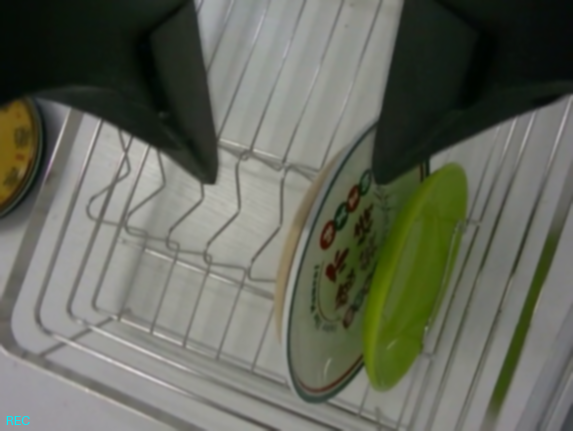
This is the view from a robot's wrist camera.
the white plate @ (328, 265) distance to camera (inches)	8.4
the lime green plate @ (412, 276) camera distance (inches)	9.0
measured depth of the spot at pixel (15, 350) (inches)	10.3
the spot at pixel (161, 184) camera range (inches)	14.4
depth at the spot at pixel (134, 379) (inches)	14.0
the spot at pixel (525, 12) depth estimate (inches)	2.5
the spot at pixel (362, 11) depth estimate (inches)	13.9
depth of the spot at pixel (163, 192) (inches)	14.3
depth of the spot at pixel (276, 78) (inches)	14.1
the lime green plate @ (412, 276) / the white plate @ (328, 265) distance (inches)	2.1
